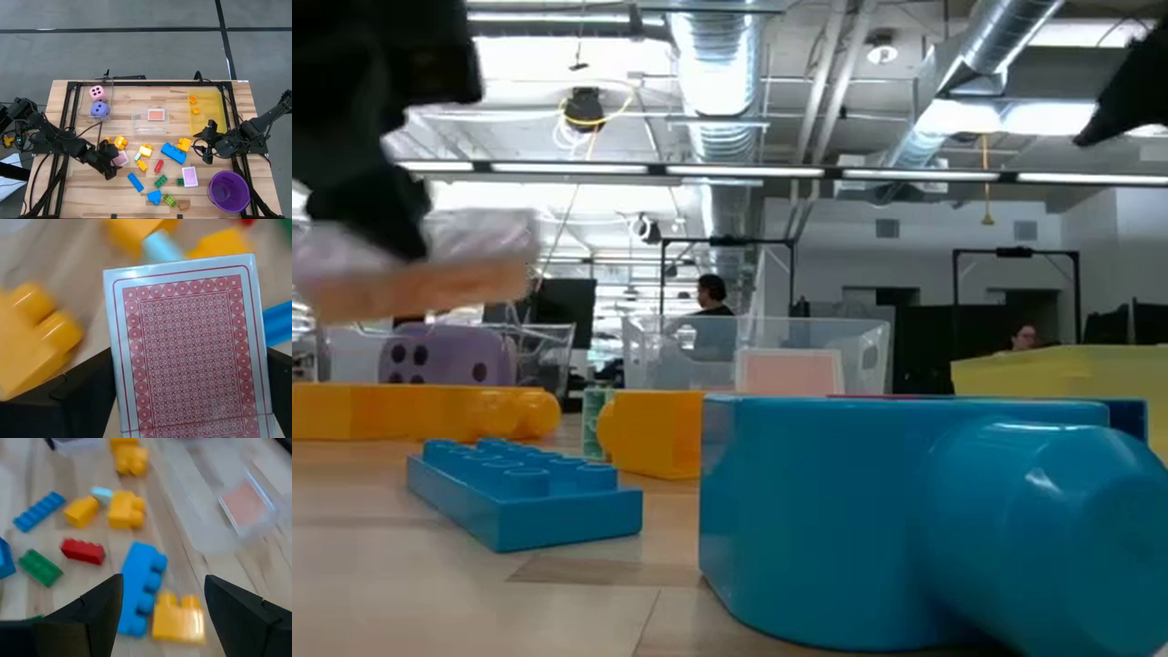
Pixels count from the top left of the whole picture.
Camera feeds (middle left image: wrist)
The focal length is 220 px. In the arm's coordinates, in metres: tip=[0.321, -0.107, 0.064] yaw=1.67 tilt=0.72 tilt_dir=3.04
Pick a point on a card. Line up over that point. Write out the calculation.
Card: pixel (190, 347)
Spot straight below the gripper: (191, 357)
Error right in the picture ≈ -0.006 m
Error up in the picture ≈ 0.000 m
Picture right, in the arm's axes = (cos(yaw), sin(yaw)) = (cos(1.67), sin(1.67)) = (-0.099, 0.995)
Picture up, in the arm's axes = (-sin(yaw), cos(yaw)) = (-0.995, -0.099)
Move = error right × picture right + error up × picture up = -0.006 × (-0.099, 0.995) + 0.000 × (-0.995, -0.099) = (0.001, -0.006) m
Target = tip + move = (0.321, -0.107) + (0.001, -0.006) = (0.322, -0.113) m
Length of the move = √(0.001² + (-0.006)²) = 0.006 m
Already lined up (within 0.02 m)? 0.006 < 0.02, so yes
